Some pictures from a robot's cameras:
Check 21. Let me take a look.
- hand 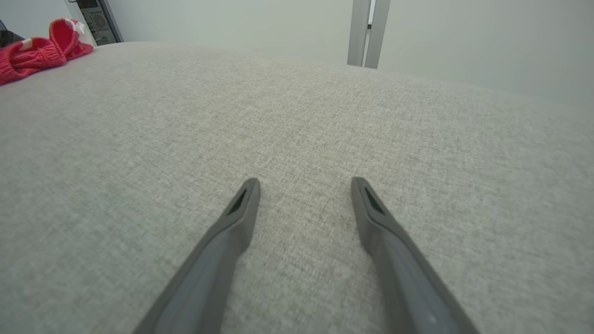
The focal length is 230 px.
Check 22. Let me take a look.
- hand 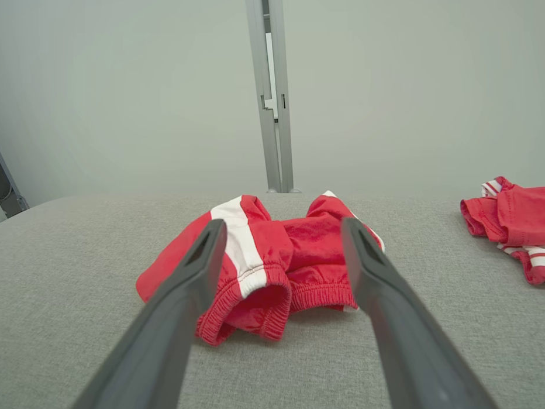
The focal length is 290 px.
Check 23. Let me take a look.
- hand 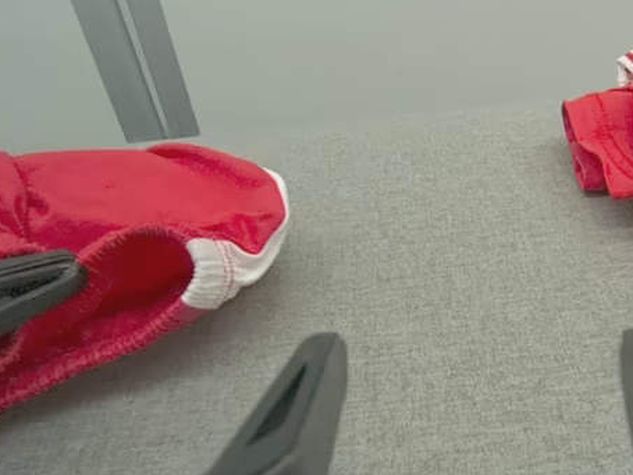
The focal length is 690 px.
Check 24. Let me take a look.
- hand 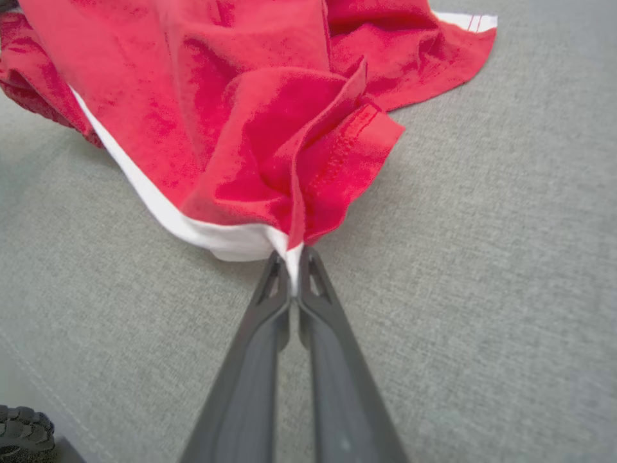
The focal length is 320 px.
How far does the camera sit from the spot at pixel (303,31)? 12.7 cm.
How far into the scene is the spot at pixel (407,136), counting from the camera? 16.8 cm.
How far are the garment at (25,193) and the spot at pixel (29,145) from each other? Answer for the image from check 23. 57.9 cm.
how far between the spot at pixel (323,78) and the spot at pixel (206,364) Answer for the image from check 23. 53.6 cm.
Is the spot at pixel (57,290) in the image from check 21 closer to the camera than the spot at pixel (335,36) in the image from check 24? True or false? True.
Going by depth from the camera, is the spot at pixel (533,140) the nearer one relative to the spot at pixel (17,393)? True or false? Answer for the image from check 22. False.
